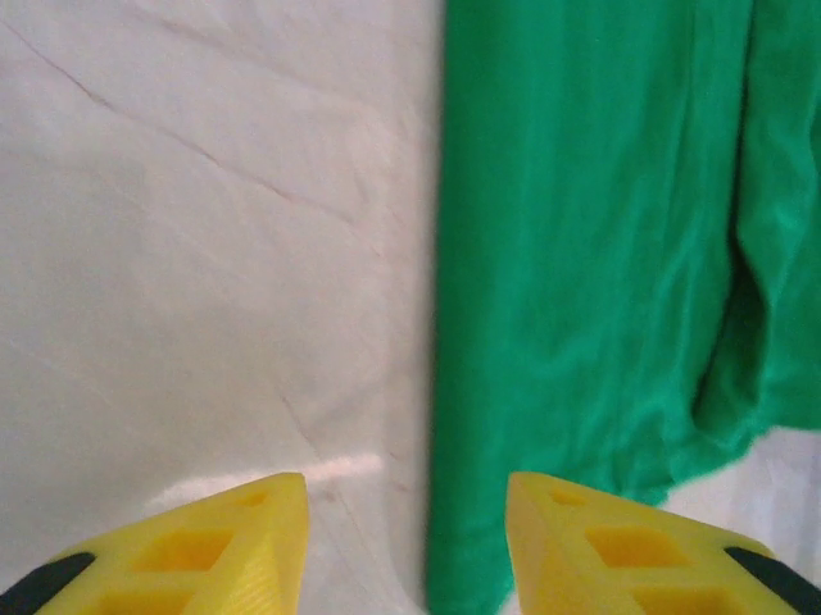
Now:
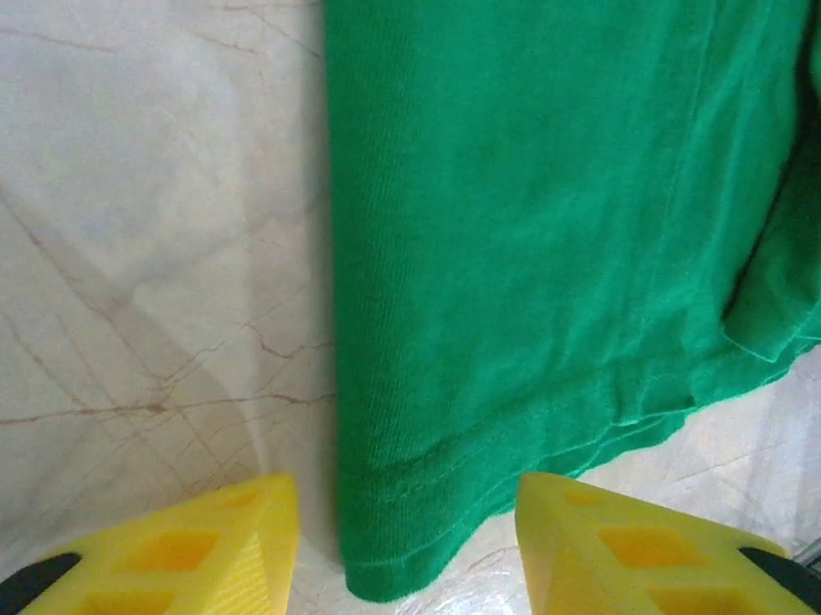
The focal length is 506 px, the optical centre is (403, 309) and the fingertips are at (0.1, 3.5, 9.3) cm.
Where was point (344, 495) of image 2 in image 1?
[436, 556]
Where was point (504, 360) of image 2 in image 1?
[538, 457]
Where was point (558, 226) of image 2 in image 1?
[571, 361]
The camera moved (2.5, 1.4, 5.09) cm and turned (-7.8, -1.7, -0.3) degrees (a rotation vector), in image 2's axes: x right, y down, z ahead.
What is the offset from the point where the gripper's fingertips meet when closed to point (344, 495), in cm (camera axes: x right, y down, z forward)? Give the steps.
In image 1: (436, 556)
Lens distortion: small
With the camera's turn undone = (436, 556) rotated by (7.8, 1.7, 0.3) degrees = (448, 476)
Disparity in x = 448 - 344 = 104 px
Pixels from centre = 448 - 403 = 45 px
Depth = (focal length × move right - pixels from centre × move ahead) / disparity = (506 × 2.5 - 45 × 5.09) / 104 = (1265 - 229.05) / 104 = 1035.95 / 104 = 10.0 cm
Right of the camera = (x - centre x) × depth / focal length = (344 - 403) × 10.0 / 506 = -1.2 cm
Down from the camera = (y - centre y) × depth / focal length = (495 - 309) × 10.0 / 506 = 3.7 cm
Offset = (right, down, depth) - fingertips = (-1.2, 3.7, 10.0) - (0.1, 3.5, 9.3) = (-1.3, 0.2, 0.7) cm
Between the fingers? yes
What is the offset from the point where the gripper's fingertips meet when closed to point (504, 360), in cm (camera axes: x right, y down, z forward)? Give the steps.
In image 1: (538, 457)
Lens distortion: small
With the camera's turn undone = (538, 457) rotated by (7.8, 1.7, 0.3) degrees = (549, 386)
Disparity in x = 549 - 504 = 45 px
Pixels from centre = 549 - 403 = 146 px
Depth = (focal length × move right - pixels from centre × move ahead) / disparity = (506 × 2.5 - 146 × 5.09) / 45 = (1265 - 743.14) / 45 = 521.86 / 45 = 11.6 cm
Right of the camera = (x - centre x) × depth / focal length = (504 - 403) × 11.6 / 506 = 2.3 cm
Down from the camera = (y - centre y) × depth / focal length = (360 - 309) × 11.6 / 506 = 1.2 cm
Offset = (right, down, depth) - fingertips = (2.3, 1.2, 11.6) - (0.1, 3.5, 9.3) = (2.2, -2.3, 2.3) cm
Between the fingers? no
